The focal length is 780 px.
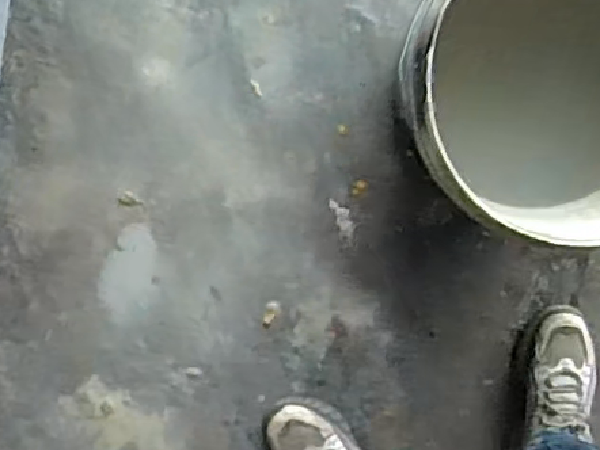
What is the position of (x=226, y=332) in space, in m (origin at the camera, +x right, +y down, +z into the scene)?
(-0.100, 0.147, 1.084)

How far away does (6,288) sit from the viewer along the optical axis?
109.2cm

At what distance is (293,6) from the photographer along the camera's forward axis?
1.021m

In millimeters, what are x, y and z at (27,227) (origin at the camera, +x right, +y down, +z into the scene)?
(-365, 2, 1079)

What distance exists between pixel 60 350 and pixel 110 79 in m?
0.376

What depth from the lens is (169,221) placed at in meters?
1.070

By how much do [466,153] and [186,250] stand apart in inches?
15.63

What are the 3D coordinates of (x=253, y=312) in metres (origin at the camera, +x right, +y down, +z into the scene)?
(-0.064, 0.120, 1.084)

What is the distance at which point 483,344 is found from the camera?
111.8 cm

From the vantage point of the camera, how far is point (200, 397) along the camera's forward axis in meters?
1.094

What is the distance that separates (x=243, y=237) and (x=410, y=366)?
0.297 metres

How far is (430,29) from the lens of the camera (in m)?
0.688

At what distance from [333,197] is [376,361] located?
24.2 centimetres

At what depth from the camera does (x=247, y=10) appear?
40.04 inches

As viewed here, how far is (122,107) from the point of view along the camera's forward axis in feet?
3.438

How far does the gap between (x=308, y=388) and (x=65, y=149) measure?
0.463 metres

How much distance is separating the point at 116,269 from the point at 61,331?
0.379ft

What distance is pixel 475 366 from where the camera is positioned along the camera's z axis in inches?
44.30
